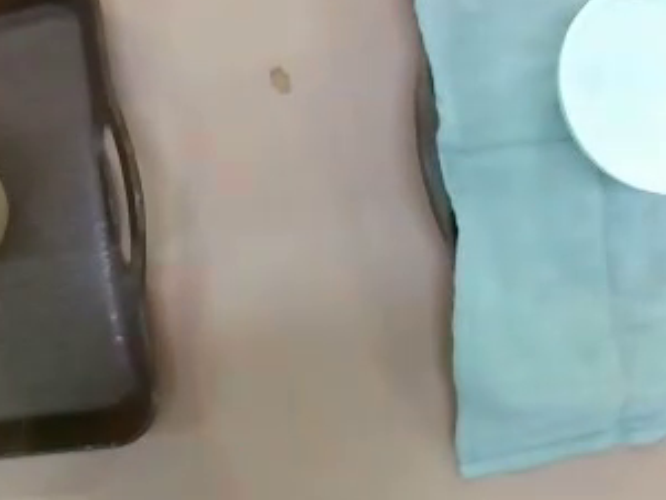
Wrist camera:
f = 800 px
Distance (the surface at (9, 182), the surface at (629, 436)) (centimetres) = 40
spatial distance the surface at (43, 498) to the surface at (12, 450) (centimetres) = 5
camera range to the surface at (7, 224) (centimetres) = 46
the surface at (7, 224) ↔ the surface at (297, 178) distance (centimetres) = 18
